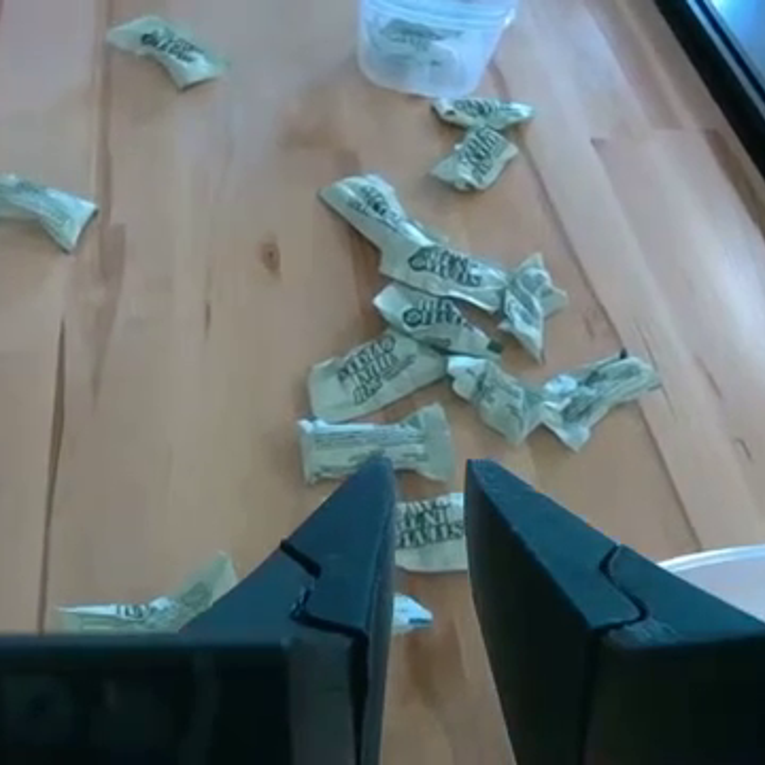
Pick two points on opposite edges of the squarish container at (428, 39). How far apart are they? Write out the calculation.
Physical size ≈ 7.0 cm
Opposite edges: (360, 48), (494, 48)
Apparent size = 494 − 360 = 134 px
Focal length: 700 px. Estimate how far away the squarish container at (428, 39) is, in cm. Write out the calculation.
Depth = focal length × physical size ÷ apparent size = 700 × 7.0 ÷ 134 = 36.6 cm
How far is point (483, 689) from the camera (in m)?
0.220
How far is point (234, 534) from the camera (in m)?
0.234
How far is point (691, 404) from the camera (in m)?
0.292
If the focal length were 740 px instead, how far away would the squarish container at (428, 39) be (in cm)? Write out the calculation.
Depth = focal length × physical size ÷ apparent size = 740 × 7.0 ÷ 134 = 38.7 cm
